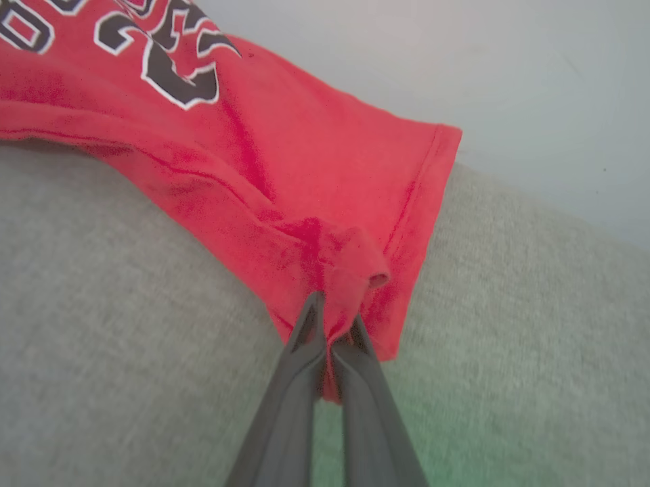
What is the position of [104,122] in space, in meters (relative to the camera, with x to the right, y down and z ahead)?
(-0.110, -0.060, 0.163)

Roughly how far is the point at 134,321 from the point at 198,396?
0.121ft

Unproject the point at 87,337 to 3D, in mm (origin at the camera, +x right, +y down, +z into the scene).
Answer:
(-84, 33, 115)

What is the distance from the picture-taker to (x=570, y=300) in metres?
0.18

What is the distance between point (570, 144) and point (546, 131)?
0.03m

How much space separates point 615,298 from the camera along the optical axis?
0.625ft

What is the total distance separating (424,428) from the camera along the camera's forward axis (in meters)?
0.12

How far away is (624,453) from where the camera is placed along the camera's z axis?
135 millimetres

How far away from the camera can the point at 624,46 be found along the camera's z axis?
23.1 cm

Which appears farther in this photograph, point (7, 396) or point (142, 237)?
point (142, 237)

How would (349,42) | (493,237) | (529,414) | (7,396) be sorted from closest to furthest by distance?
(7,396) → (529,414) → (493,237) → (349,42)

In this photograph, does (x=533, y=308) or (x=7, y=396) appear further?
(x=533, y=308)

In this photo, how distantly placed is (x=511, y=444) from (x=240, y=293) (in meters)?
0.12

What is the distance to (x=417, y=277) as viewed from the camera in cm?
15.0

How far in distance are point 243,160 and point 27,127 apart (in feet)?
0.34

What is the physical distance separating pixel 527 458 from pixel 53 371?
0.17 m

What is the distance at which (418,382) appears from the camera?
0.13 metres

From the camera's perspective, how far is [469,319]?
155 mm

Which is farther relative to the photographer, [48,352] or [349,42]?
[349,42]

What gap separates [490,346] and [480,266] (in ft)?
0.15

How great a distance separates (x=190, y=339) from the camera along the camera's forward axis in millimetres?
122

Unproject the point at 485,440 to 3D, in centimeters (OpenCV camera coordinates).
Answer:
(6.1, 7.5, 12.5)

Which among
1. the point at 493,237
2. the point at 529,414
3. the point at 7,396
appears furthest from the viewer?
the point at 493,237
